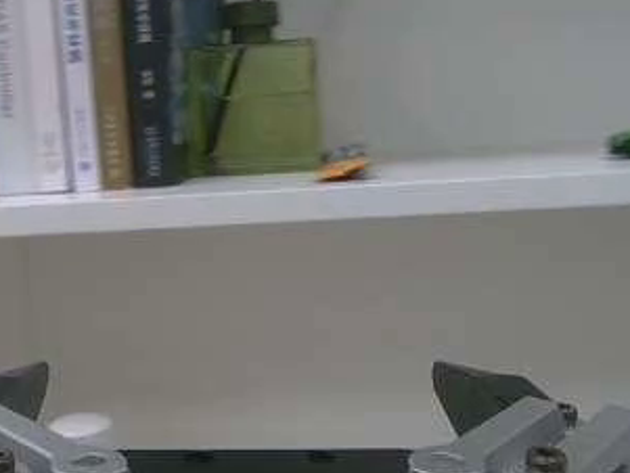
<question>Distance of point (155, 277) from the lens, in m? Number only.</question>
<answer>0.698</answer>
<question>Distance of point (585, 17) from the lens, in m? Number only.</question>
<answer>0.677</answer>
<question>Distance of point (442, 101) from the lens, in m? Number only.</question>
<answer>0.684</answer>
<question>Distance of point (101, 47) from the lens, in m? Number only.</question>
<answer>0.486</answer>
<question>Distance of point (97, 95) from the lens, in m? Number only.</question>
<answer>0.490</answer>
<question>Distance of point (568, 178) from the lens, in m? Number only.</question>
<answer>0.455</answer>
